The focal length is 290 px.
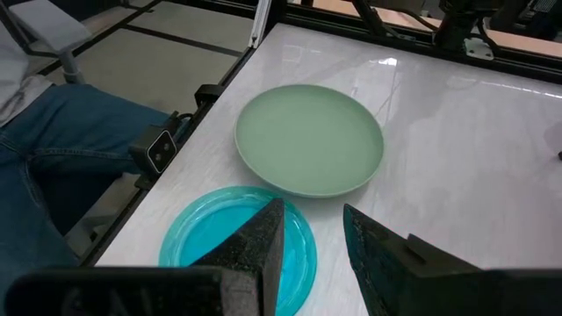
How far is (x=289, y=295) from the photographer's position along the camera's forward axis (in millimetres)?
267

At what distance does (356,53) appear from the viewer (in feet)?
1.791

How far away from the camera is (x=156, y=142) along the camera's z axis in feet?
1.083

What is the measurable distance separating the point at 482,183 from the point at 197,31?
2290 millimetres

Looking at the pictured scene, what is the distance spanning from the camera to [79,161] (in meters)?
0.528

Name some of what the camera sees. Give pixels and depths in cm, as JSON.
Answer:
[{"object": "cyan plate", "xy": [204, 230], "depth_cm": 30.6}]

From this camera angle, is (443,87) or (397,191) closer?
(397,191)

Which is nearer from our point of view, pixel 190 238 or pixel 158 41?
pixel 190 238

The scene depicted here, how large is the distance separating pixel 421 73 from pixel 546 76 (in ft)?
0.734

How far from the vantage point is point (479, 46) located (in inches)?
20.99

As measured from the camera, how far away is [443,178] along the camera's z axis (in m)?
0.369

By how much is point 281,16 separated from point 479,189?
48.8cm

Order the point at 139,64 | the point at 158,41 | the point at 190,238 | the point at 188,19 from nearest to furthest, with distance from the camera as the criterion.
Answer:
the point at 190,238, the point at 139,64, the point at 158,41, the point at 188,19

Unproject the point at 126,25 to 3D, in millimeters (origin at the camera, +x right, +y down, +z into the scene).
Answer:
(-1229, -1044, 2213)

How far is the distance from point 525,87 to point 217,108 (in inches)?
21.01

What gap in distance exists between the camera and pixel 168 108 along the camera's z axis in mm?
1630

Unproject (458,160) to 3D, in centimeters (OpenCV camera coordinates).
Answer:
(24.0, 0.1, 39.0)

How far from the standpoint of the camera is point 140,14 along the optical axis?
92.15 inches
